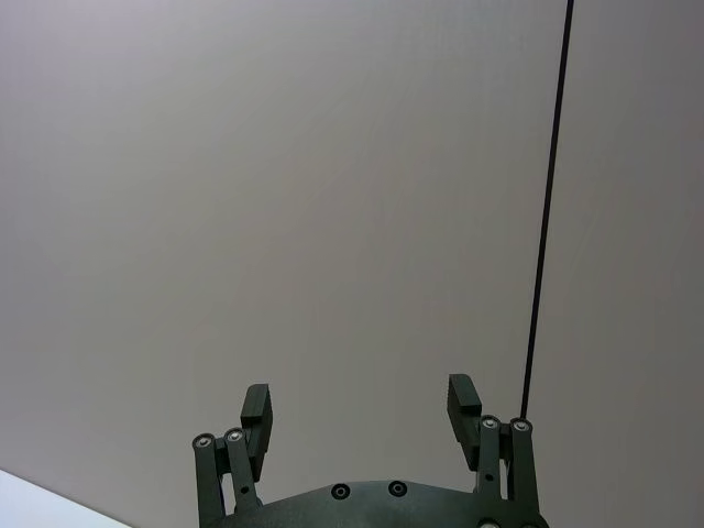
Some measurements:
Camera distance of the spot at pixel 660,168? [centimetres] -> 28.7 centimetres, roughly.
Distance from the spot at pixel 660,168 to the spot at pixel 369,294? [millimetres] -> Just about 227 millimetres.
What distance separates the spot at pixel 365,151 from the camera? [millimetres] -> Around 365 millimetres.
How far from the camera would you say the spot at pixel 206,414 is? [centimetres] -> It's roughly 44.0 centimetres from the lens.
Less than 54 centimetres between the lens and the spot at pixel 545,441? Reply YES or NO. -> YES
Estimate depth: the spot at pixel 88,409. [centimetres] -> 50.4 centimetres from the camera.
